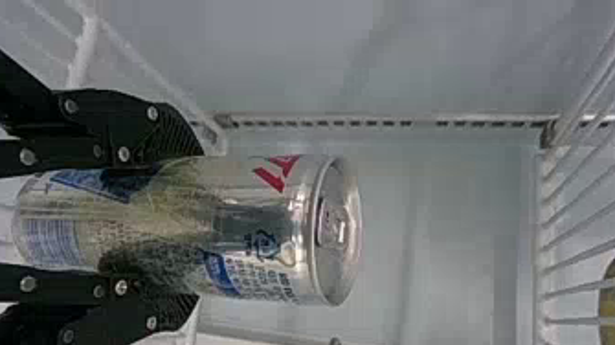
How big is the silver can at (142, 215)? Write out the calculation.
Real span ≈ 13.9 cm
Edges: (14, 205), (360, 232)
Apparent span = √((360 - 14)² + (232 - 205)²) = 347 px
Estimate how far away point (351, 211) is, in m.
0.155
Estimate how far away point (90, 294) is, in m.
0.120
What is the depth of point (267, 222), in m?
0.127
